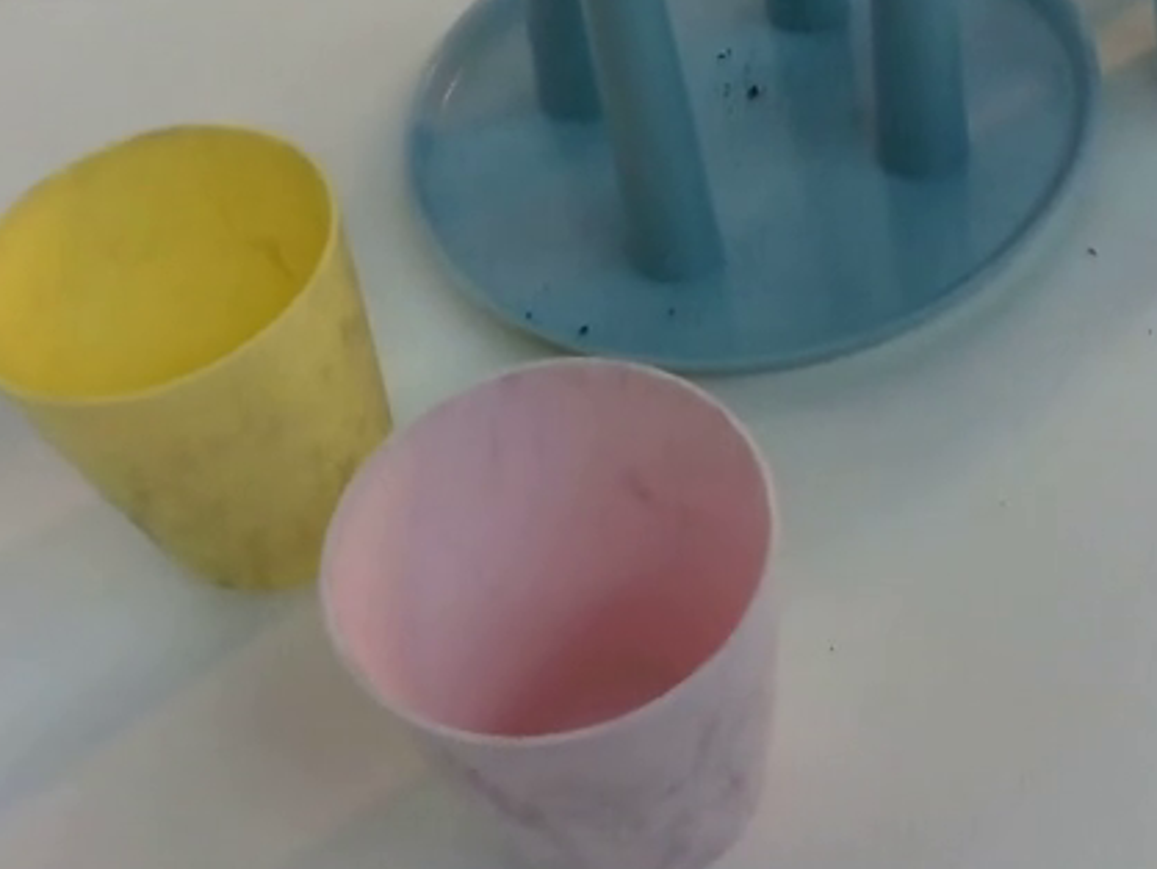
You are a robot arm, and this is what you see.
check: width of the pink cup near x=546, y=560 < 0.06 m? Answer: no
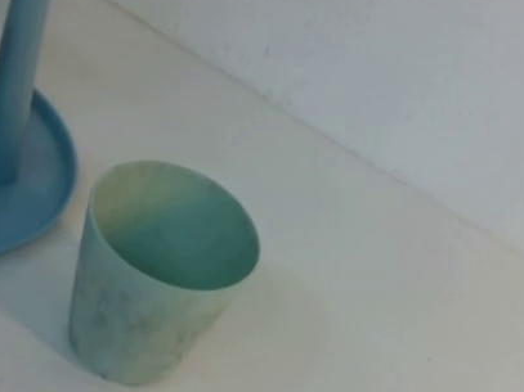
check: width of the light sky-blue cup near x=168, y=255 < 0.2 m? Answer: yes
